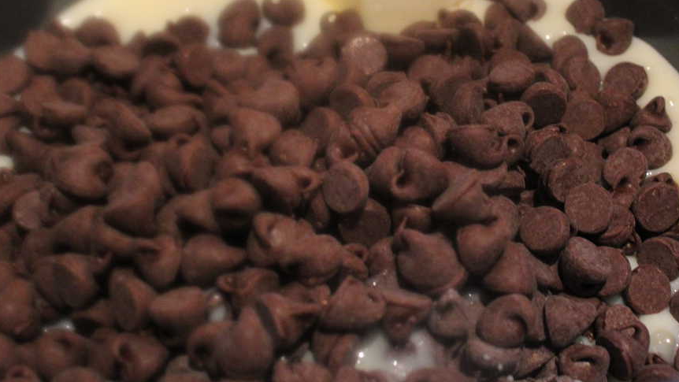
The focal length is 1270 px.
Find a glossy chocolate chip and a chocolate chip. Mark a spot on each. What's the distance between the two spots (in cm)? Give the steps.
Glossy chocolate chip: at (428, 262), depth ≈ 20.3 cm
Chocolate chip: at (245, 347), depth ≈ 19.3 cm
Difference in the image plane ≈ 3.1 cm
Depth difference = 20.3 − 19.3 = 1.0 cm
Total distance = √(difference in the image plane² + depth difference²) = √(3.1² + 1.0²) = 3.3 cm
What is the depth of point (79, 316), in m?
0.206
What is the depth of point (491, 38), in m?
0.240
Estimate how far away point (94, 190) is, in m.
0.213
